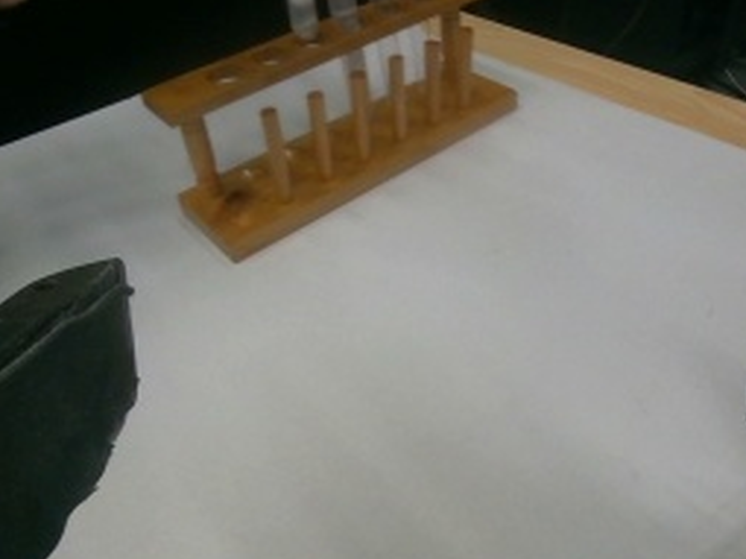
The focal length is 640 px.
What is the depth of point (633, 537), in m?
0.23
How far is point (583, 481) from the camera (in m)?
0.25
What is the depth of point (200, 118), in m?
0.35
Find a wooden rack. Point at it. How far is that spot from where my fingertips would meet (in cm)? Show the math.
Where the fingertips would meet: pixel (426, 285), depth ≈ 11.2 cm
Wooden rack: pixel (250, 203), depth ≈ 37.9 cm
Forward = object depth - fingertip depth = 37.9 - 11.2 = 26.7 cm
Right of the fingertips ≈ -8.4 cm
Down from the fingertips ≈ -3.3 cm
Distance = sqrt(forward^2 + right^2 + down^2) = sqrt(26.7^2 + (-8.4)^2 + (-3.3)^2) = 28.2 cm
